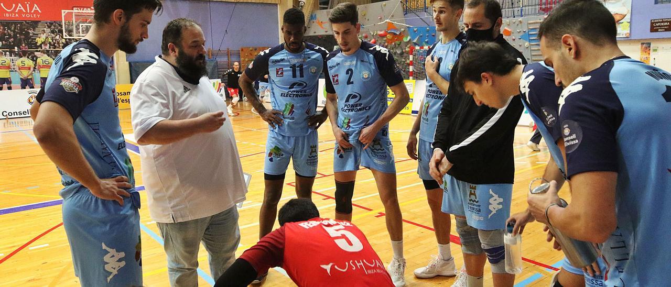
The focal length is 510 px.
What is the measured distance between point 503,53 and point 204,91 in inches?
71.4

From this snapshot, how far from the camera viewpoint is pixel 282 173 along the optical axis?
4.76 meters

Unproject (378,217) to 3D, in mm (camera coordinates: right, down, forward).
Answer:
(518, 888, 6047)

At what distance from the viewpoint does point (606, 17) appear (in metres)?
1.65

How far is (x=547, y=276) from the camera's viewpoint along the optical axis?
427 centimetres

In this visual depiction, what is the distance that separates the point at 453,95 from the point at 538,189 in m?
1.63

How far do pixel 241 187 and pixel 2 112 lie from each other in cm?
1671

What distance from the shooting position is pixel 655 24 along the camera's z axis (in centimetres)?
1396

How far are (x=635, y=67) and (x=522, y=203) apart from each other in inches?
206

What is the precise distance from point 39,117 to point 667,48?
15.7 meters

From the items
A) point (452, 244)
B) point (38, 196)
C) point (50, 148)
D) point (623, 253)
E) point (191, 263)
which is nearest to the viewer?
point (623, 253)

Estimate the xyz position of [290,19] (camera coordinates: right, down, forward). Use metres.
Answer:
(-0.40, -1.12, 4.55)

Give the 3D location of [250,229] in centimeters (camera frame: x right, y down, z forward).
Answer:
(-95, 96, 566)

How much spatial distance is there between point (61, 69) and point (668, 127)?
238 centimetres

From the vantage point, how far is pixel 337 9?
4.28 m

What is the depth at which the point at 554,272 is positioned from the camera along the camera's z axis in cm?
434

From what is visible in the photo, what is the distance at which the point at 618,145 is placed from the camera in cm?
154

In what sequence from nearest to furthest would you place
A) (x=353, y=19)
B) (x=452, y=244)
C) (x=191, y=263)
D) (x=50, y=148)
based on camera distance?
(x=50, y=148) → (x=191, y=263) → (x=353, y=19) → (x=452, y=244)

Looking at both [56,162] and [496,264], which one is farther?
[496,264]

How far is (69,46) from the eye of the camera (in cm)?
240

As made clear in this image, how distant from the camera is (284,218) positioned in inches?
98.0

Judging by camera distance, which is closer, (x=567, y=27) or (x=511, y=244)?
(x=567, y=27)

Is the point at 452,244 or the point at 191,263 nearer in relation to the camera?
the point at 191,263
